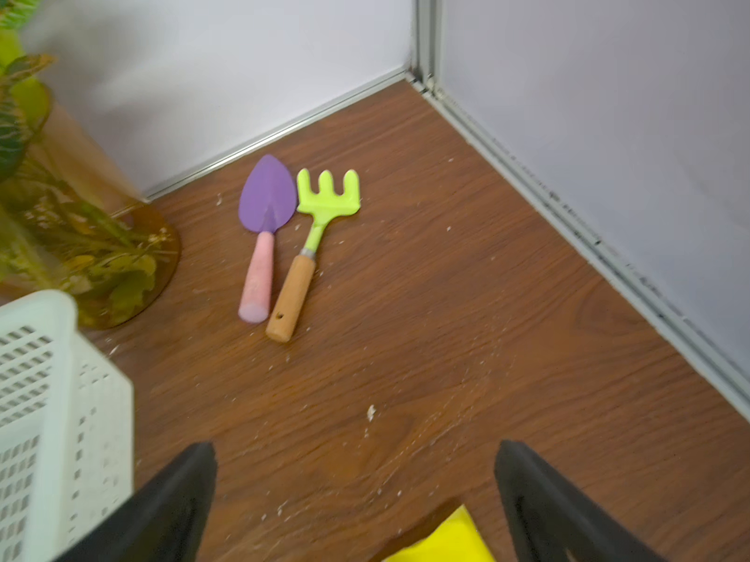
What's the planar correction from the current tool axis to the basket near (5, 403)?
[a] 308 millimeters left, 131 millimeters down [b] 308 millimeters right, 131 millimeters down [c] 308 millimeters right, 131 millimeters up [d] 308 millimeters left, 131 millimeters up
[a] 308 millimeters left, 131 millimeters down
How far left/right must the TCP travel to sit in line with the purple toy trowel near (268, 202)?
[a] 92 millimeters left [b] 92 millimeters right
[a] 92 millimeters left
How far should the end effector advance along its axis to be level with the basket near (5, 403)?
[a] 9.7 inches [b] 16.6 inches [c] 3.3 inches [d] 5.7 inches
[d] 5.7 inches
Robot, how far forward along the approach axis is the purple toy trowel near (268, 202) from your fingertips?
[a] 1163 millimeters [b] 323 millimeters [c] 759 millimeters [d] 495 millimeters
[b] 323 millimeters
